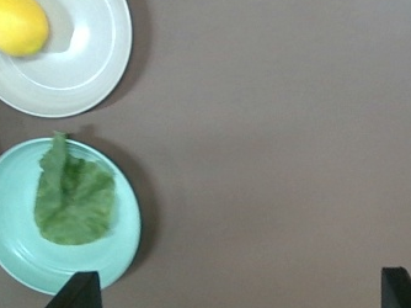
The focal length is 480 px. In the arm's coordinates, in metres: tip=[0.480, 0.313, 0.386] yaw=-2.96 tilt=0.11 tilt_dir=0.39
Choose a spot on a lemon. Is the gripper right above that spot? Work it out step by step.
Lemon: at (12, 21)
Spot straight below the gripper: (296, 107)
Gap right in the image ≈ -0.295 m
Gap up in the image ≈ 0.101 m
Image right, in the arm's axes = (cos(yaw), sin(yaw)) = (cos(-2.96), sin(-2.96)) = (-0.984, -0.181)
Image up, in the arm's axes = (-sin(yaw), cos(yaw)) = (0.181, -0.984)
Move = gap right × image right + gap up × image up = -0.295 × (-0.984, -0.181) + 0.101 × (0.181, -0.984) = (0.309, -0.046) m
Goal = tip + move = (0.480, 0.313) + (0.309, -0.046) = (0.789, 0.267) m
Distance to move = √(0.309² + (-0.046)²) = 0.312 m
Lined up (within 0.02 m)? 0.312 ≥ 0.02, so no
